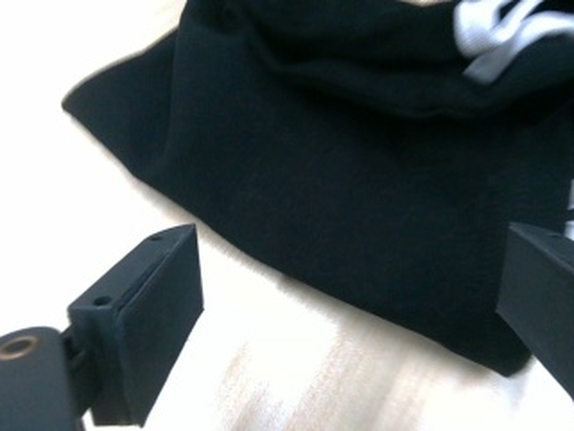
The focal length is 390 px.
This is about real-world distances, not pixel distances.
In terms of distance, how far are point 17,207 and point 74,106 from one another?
5.7 centimetres

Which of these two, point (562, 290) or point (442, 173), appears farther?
point (442, 173)

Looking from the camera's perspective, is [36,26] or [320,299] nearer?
[320,299]

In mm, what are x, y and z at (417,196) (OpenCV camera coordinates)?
(55, -8, 162)

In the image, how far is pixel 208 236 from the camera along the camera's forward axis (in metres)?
0.163

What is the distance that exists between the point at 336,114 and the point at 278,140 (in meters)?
0.030

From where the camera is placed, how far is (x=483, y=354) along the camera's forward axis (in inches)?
4.94

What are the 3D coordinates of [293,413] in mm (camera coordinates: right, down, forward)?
(2, 65, 127)

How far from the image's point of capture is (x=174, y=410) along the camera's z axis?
0.129m

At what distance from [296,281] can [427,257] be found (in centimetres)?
5.1

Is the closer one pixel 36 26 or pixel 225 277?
pixel 225 277

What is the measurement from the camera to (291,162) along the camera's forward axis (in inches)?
6.79

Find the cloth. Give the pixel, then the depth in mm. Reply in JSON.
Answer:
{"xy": [370, 180], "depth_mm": 166}

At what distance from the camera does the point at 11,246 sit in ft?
0.536

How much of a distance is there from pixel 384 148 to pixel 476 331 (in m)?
0.086

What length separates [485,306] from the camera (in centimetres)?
12.8

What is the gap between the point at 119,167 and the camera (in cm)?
18.3

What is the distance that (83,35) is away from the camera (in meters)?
0.238
